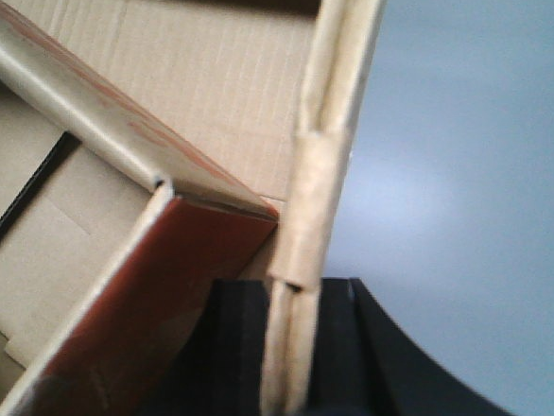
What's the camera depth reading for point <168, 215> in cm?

11.2 cm

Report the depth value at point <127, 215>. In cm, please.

26.0 cm

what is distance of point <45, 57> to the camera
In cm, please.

15.9 cm

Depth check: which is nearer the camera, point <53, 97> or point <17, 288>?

point <53, 97>

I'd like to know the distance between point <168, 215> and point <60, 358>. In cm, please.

4.2 cm

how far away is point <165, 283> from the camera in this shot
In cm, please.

13.2 cm

